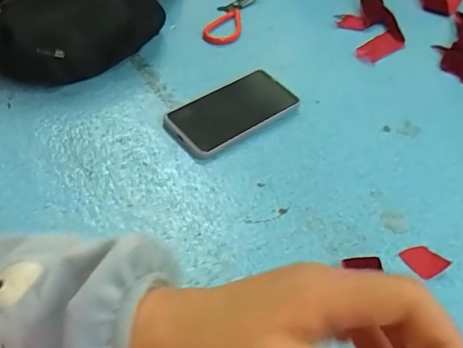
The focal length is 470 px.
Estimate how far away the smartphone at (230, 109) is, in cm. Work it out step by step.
Edge pixels: (179, 142), (281, 84)
Physical size across the view ≈ 14.3 cm
Size in pixels = √((281 - 179)² + (142 - 84)²) = 117 px
Distance = focal length × physical size / size in pixels = 470 × 14.3 / 117 = 57.4 cm
